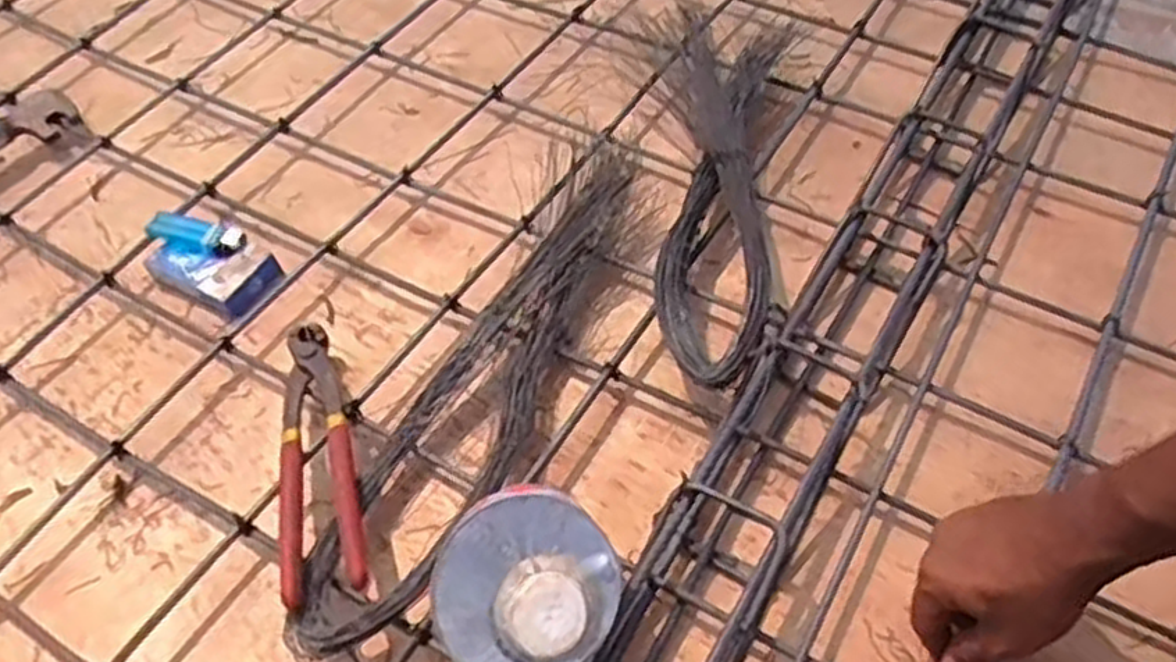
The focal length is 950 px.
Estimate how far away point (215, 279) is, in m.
0.791
